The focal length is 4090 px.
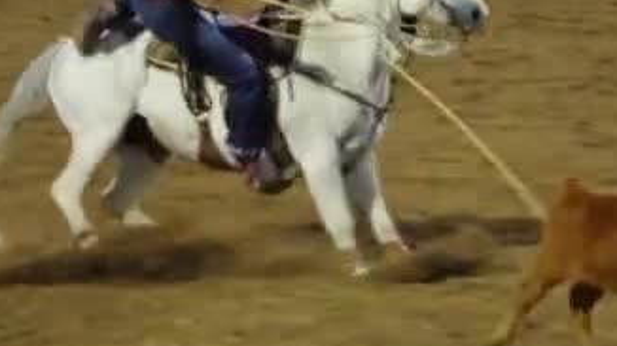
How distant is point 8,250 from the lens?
47.9 feet

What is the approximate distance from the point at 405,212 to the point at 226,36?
1.95m

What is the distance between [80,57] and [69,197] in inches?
19.6

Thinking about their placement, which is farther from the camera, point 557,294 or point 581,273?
point 557,294

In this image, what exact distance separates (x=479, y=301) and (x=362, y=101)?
3.87 feet

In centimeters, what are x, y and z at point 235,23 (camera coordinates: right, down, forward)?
(-25, -52, 1421)

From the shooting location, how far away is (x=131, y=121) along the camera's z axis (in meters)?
14.6

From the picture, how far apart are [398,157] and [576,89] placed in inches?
108

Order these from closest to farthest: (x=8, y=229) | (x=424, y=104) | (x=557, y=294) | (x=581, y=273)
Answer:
(x=581, y=273), (x=557, y=294), (x=8, y=229), (x=424, y=104)

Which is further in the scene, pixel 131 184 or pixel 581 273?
pixel 131 184

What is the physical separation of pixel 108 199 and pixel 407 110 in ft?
16.2

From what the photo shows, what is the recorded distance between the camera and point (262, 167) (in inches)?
547

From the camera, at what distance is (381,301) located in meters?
12.8

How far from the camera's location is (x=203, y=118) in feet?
45.9

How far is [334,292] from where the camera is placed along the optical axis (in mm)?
13140

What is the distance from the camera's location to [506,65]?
2152 centimetres

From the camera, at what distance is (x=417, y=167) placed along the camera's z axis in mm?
17328

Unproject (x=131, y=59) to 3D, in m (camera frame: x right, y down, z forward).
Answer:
(-0.62, -0.40, 14.28)

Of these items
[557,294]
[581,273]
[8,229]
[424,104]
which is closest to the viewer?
[581,273]

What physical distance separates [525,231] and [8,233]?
1.93m

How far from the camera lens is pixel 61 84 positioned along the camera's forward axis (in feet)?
47.7

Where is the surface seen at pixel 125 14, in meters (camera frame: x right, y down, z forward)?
(-0.64, -0.56, 14.34)

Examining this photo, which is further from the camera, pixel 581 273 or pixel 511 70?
pixel 511 70
